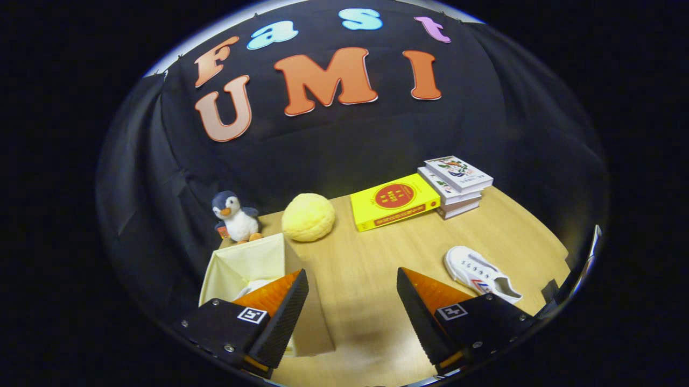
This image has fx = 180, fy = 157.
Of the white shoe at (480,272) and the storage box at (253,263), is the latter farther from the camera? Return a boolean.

true

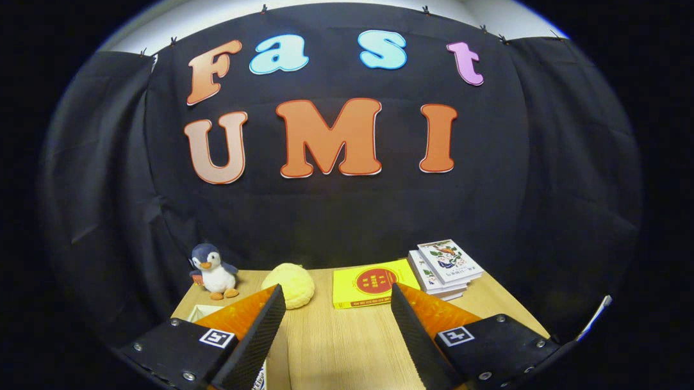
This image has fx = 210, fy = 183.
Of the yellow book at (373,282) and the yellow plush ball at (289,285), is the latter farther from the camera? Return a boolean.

false

